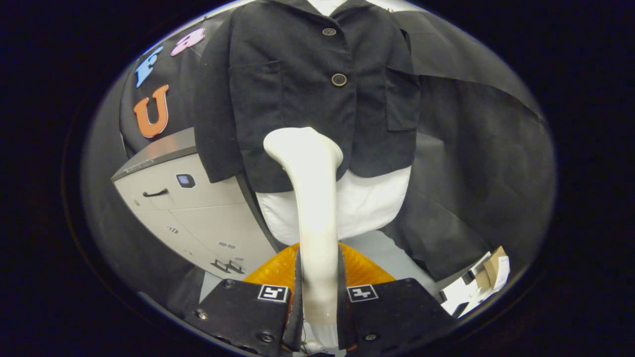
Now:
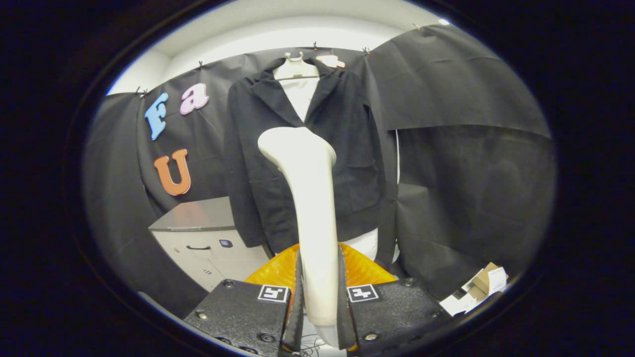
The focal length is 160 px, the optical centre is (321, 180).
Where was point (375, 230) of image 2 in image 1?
[407, 169]
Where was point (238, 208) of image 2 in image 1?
[203, 112]
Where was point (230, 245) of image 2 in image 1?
[191, 183]
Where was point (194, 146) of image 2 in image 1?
[177, 80]
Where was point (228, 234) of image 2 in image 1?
[187, 164]
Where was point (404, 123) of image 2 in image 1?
[428, 70]
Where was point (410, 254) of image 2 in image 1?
[414, 213]
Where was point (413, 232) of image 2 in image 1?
[420, 190]
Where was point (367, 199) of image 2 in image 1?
[406, 118]
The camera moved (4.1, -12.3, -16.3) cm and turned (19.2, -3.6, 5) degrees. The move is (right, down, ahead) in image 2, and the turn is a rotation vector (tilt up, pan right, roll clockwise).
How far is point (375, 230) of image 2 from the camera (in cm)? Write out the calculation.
In image 1: (407, 169)
Lens distortion: too large to triangulate
Depth by eye: about 47.0 cm
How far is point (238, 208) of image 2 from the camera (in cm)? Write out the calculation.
In image 1: (203, 112)
Lens distortion: too large to triangulate
Depth by eye: about 36.9 cm
